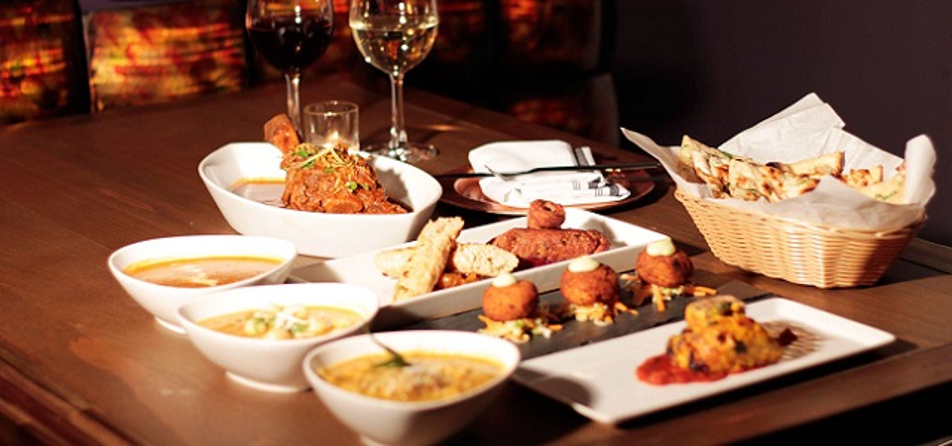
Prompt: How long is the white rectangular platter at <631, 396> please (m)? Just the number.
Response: 0.28

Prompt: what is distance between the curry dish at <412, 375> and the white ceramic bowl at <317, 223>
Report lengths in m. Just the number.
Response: 0.40

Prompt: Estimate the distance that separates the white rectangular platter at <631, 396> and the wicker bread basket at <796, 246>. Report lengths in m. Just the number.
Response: 0.29

